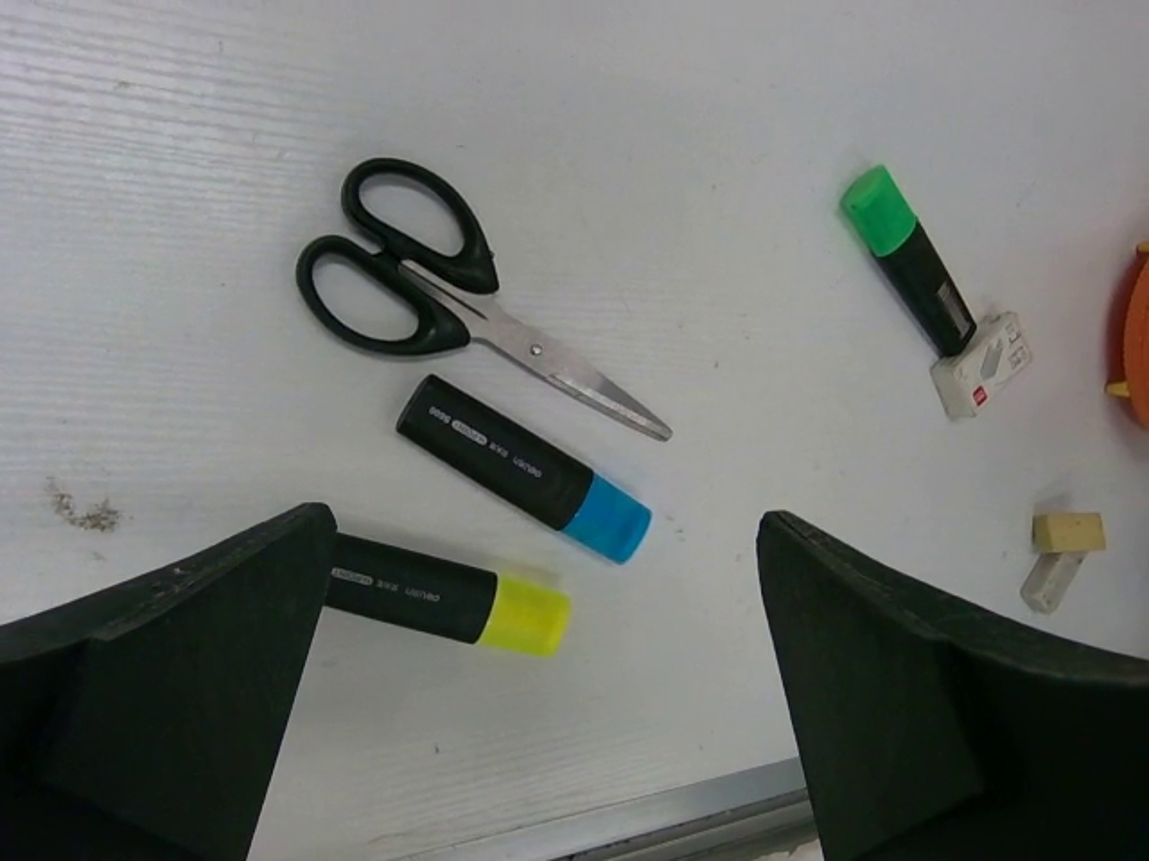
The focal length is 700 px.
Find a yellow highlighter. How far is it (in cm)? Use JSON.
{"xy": [413, 591], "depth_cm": 24.4}
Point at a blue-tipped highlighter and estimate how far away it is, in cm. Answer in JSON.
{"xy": [473, 438], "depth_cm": 24.8}
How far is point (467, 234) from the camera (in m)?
0.246
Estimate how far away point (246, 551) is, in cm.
11.3
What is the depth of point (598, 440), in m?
0.283
